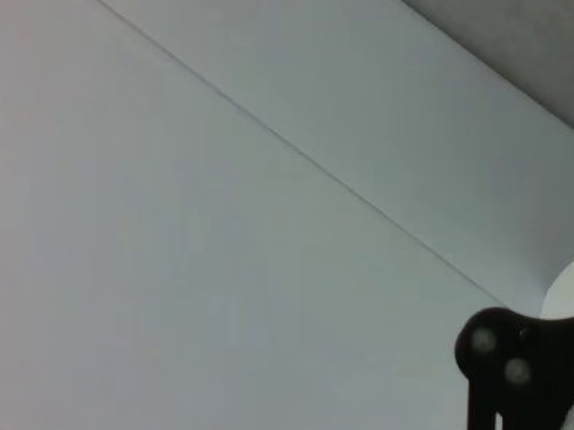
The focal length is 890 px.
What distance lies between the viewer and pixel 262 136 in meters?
0.67

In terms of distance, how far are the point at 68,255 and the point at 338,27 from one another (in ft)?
1.16

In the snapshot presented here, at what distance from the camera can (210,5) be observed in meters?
0.72

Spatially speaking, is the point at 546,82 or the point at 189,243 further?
the point at 546,82

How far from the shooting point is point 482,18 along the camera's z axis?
820 millimetres

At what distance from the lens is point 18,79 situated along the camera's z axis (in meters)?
0.60

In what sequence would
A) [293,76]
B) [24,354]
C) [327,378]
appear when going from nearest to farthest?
[24,354], [327,378], [293,76]

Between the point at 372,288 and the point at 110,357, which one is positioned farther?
the point at 372,288

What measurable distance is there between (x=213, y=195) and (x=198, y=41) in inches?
5.65

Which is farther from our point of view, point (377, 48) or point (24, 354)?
point (377, 48)

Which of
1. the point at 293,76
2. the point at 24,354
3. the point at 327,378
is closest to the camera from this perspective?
the point at 24,354

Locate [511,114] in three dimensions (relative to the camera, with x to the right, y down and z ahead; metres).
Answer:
(0.207, -0.092, 0.823)

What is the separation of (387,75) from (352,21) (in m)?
0.06

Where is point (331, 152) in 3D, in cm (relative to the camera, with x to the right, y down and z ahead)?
(3.5, -4.8, 69.2)

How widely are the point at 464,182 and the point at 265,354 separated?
0.27m

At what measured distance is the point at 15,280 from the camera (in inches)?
20.23

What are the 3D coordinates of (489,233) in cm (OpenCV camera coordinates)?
(16.5, 1.5, 72.5)

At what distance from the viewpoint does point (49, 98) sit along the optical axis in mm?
598

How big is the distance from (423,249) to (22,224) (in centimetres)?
30.2

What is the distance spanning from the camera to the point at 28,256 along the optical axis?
0.53 metres

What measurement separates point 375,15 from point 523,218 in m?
0.23

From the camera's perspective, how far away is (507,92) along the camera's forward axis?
840mm

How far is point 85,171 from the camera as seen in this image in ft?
1.90
